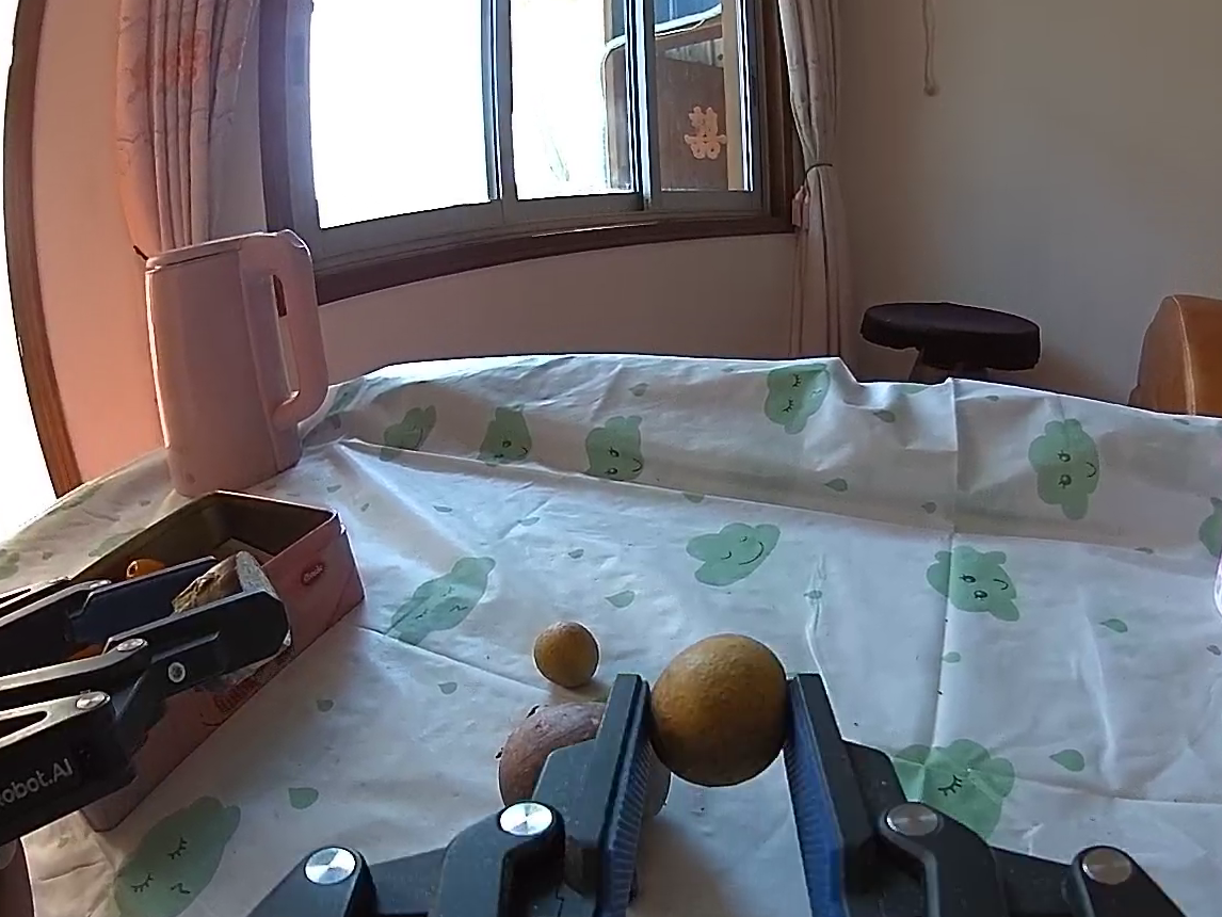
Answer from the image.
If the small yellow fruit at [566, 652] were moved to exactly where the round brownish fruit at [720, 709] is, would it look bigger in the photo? Yes
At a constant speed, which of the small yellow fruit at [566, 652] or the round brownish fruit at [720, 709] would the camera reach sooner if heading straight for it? The round brownish fruit
